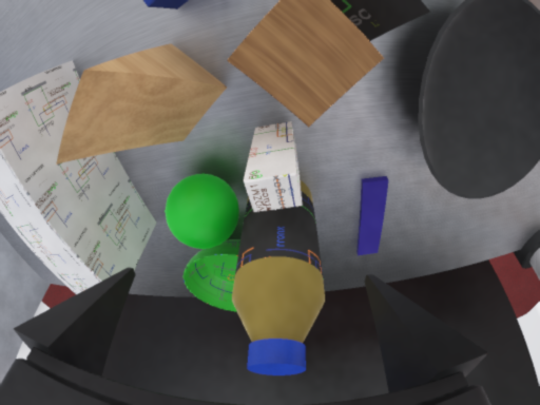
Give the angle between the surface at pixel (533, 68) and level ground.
36 deg

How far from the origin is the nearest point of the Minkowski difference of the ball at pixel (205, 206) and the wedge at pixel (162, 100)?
2.7 centimeters

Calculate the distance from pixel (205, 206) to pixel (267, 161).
5.6 centimeters

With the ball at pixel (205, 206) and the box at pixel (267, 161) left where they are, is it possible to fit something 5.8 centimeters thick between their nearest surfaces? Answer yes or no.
no

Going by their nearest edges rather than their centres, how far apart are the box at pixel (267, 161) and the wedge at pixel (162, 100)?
3.4 centimeters

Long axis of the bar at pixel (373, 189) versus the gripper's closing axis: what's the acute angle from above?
78 deg

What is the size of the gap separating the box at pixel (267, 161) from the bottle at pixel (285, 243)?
2.1 centimeters

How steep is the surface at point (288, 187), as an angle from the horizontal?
0 deg

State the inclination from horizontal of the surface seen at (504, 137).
29 deg

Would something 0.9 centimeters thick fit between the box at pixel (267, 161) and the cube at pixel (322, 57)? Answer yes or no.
yes

